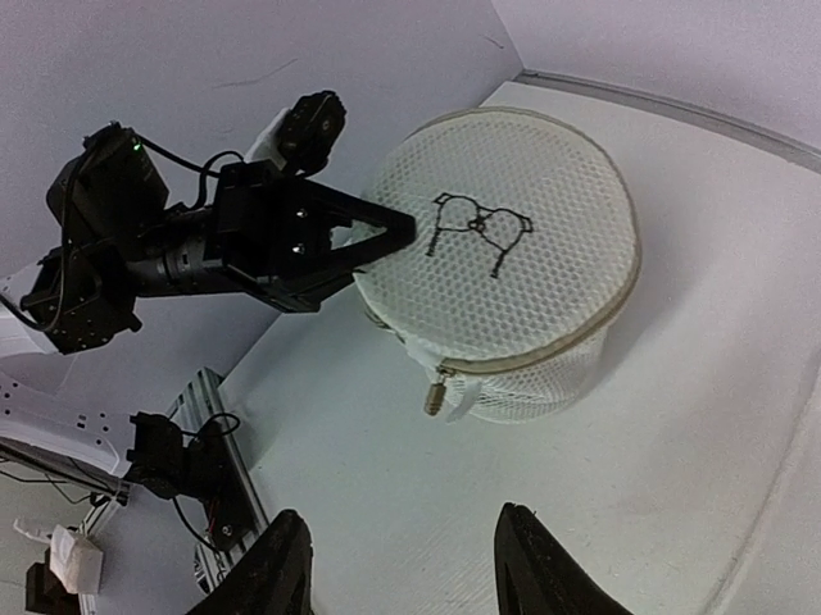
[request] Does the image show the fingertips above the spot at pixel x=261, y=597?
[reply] yes
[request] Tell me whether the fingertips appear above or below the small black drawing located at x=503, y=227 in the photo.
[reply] below
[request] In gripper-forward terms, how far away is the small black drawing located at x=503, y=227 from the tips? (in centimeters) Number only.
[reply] 15.8
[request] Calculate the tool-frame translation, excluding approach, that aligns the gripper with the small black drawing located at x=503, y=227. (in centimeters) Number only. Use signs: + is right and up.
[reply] (+5.3, +2.7)
